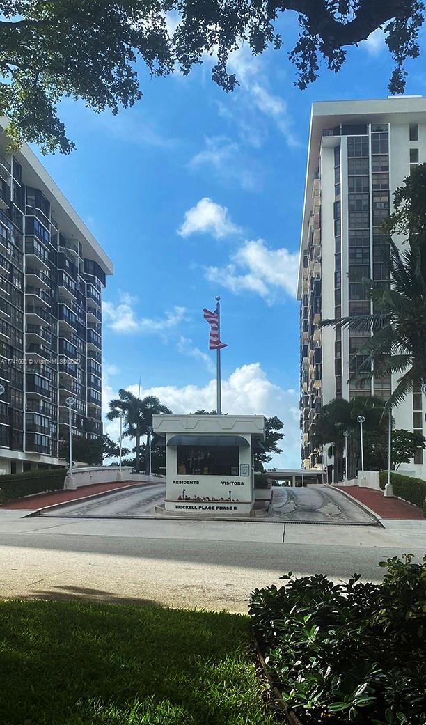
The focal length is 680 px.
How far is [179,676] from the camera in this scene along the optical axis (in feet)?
14.1

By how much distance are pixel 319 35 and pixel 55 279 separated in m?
76.5

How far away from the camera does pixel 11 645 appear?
4.98 m

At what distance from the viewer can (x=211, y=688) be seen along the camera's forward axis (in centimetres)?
411

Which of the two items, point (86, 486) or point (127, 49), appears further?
point (86, 486)

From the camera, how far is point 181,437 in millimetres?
29750

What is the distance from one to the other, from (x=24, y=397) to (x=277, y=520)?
1836 inches

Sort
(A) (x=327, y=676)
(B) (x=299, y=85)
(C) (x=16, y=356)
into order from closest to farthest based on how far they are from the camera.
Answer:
(A) (x=327, y=676)
(B) (x=299, y=85)
(C) (x=16, y=356)

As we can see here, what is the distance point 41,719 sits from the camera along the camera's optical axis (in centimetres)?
356

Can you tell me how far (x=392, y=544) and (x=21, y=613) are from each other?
13633mm

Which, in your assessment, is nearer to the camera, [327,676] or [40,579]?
[327,676]

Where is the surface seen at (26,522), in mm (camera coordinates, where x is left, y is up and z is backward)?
(6510, -5577, -23859)

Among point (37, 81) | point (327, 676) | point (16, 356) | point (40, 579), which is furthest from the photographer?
point (16, 356)

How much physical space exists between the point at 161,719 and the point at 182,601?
211 inches

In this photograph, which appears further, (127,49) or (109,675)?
(127,49)

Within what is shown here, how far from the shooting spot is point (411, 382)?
29.6 metres

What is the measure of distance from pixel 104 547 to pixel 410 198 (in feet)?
35.9

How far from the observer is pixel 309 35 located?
6348mm

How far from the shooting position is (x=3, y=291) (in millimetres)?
63500

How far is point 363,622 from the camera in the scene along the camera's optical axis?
4262 millimetres

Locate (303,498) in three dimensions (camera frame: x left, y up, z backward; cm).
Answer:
(-520, -783, -3950)

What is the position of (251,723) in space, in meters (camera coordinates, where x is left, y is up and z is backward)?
(-0.20, -1.89, -3.59)

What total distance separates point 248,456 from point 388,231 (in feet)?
49.8
